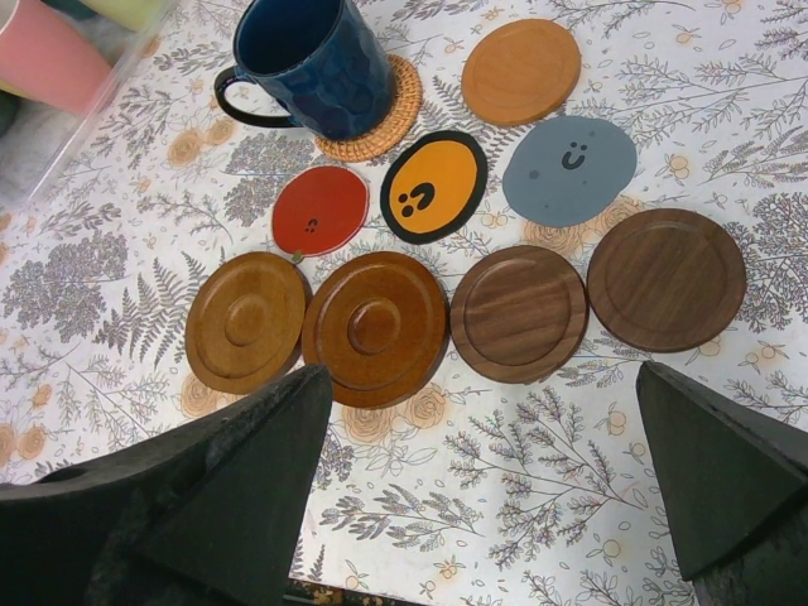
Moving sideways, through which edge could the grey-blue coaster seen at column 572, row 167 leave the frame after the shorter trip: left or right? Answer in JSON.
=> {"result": "right"}
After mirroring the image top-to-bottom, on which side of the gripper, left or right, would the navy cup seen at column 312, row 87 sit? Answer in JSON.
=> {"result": "left"}
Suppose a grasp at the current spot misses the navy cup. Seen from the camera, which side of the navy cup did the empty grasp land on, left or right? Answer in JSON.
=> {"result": "right"}
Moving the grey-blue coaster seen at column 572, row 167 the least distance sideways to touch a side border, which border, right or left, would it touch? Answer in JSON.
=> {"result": "right"}
